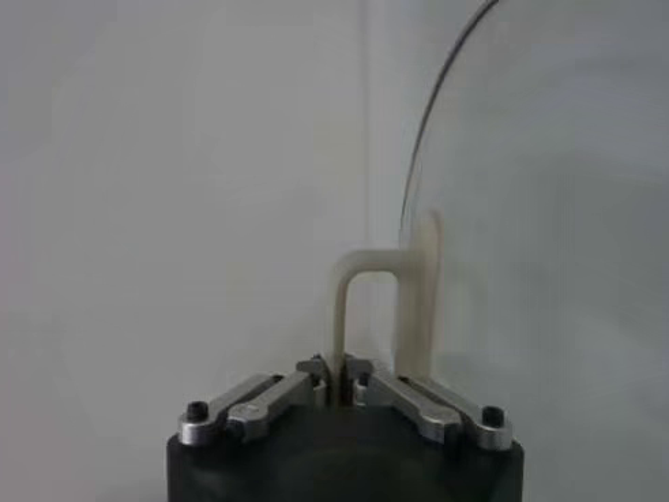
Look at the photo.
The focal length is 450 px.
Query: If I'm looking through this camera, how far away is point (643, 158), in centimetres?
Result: 19.4 cm
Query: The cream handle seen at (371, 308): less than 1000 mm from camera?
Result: yes
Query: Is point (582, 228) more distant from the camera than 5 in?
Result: yes
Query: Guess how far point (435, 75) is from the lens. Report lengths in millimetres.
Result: 375 mm
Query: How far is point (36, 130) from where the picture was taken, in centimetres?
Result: 47.1 cm
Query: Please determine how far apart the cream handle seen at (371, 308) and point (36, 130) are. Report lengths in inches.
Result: 17.6 in
